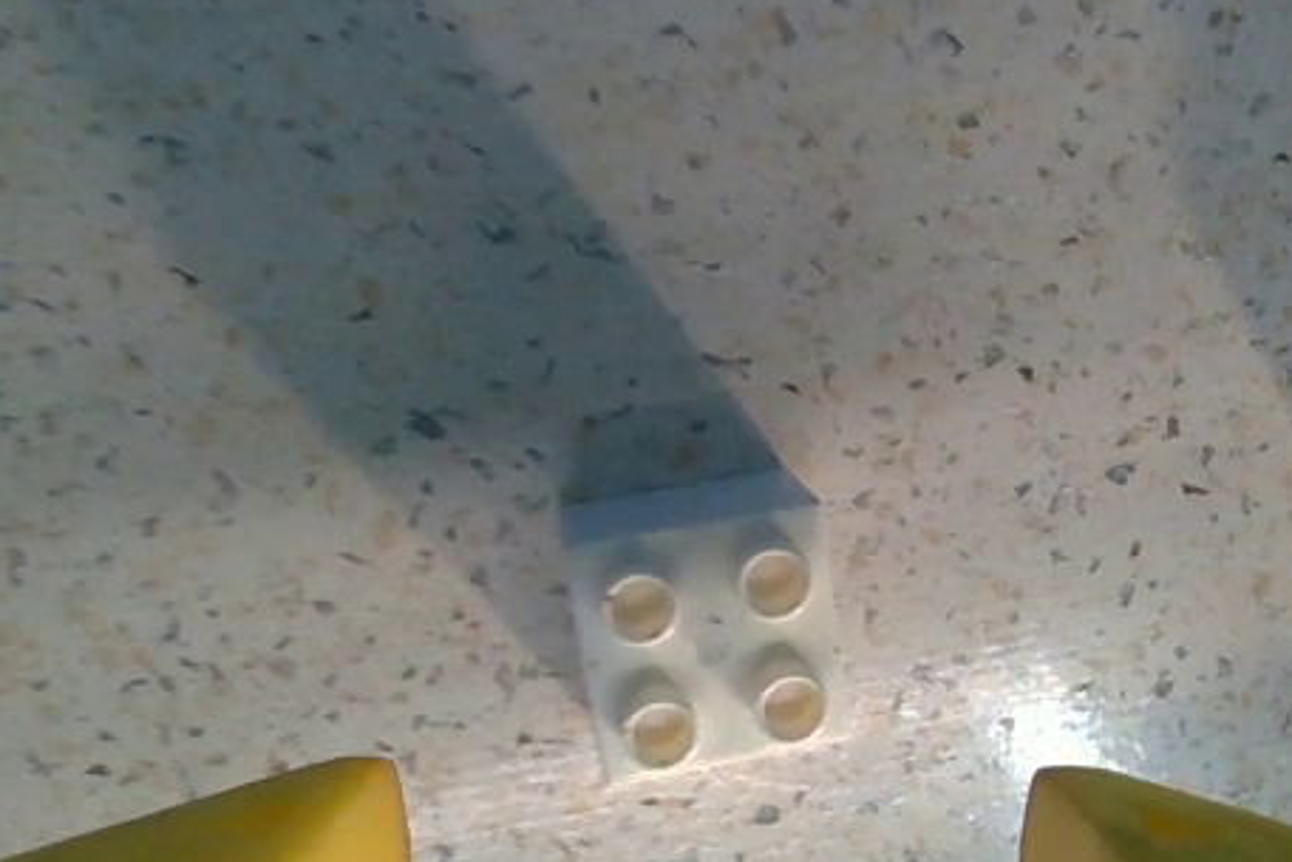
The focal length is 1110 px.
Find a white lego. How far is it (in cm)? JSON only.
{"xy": [701, 582], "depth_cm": 13.2}
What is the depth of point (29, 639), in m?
0.141
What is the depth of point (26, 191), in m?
0.132
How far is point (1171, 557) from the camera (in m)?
0.161
